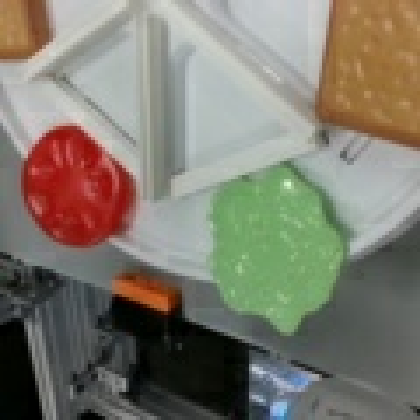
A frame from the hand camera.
(1) Provide the 3D position vector of the toast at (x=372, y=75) in the camera's frame, axes x right, y down, z forward, in cm.
Solution: 4.8, -5.0, 17.6
